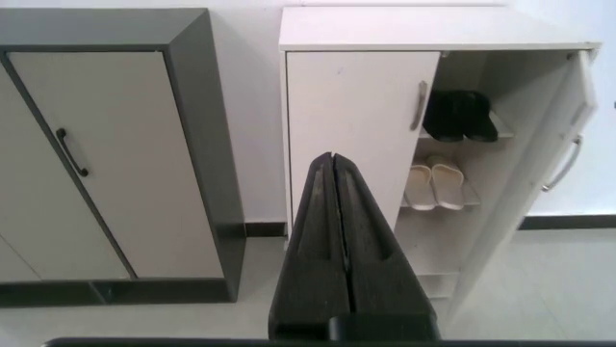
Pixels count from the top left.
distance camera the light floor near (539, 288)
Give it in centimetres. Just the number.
94.6
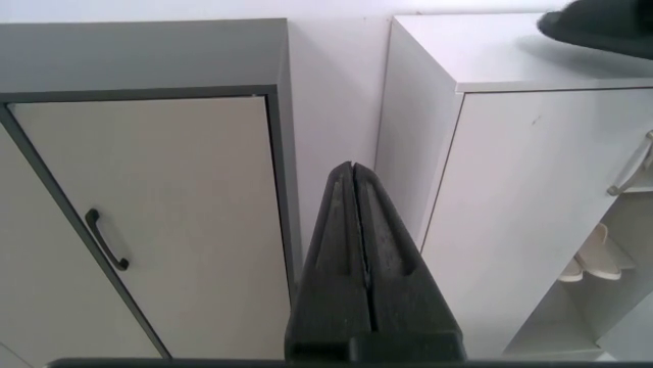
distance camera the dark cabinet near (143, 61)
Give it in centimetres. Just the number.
33.7
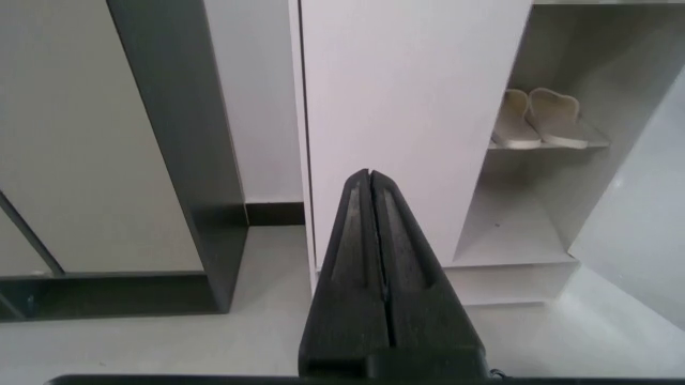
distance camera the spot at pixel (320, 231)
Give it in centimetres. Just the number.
52.7
